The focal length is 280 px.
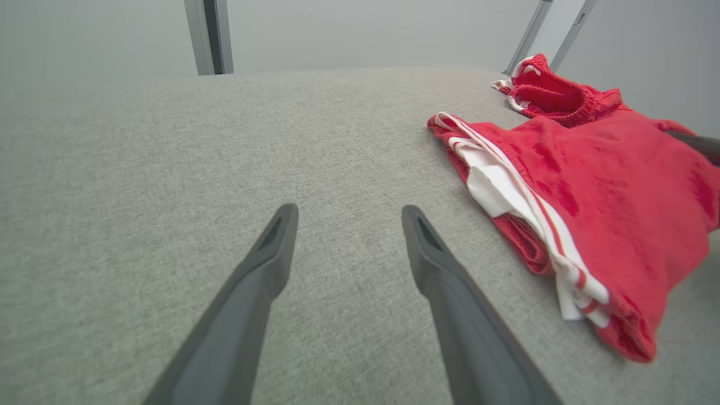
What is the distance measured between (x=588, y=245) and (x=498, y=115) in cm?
18.6

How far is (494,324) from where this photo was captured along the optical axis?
6.1 cm

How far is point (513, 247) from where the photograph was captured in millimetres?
163

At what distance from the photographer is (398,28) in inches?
26.81

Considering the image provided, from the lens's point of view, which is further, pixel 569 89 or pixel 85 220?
pixel 569 89

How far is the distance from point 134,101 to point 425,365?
0.887ft

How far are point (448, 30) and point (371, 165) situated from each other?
74.6 centimetres

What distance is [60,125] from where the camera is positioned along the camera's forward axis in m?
0.18

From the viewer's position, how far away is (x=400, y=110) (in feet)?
0.86

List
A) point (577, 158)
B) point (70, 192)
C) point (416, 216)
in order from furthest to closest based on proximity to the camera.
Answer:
point (577, 158), point (70, 192), point (416, 216)

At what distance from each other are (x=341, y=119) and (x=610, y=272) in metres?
0.20

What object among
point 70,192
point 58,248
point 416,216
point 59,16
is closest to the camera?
point 416,216

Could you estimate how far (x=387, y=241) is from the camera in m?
0.15

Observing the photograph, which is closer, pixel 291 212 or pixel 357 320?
pixel 291 212

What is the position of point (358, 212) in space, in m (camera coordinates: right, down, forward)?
(-0.001, 0.006, 0.160)

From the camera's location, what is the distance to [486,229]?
0.555 feet

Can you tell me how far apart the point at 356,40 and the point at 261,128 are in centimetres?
56.7

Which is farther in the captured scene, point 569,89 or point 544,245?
point 569,89

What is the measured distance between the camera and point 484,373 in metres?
0.05

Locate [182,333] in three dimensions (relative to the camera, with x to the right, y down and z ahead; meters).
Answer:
(-0.067, 0.050, 0.103)

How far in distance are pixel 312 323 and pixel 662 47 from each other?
1.05m

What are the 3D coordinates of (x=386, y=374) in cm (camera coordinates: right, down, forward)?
(1.0, 6.6, 10.8)

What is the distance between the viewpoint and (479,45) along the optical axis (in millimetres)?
815
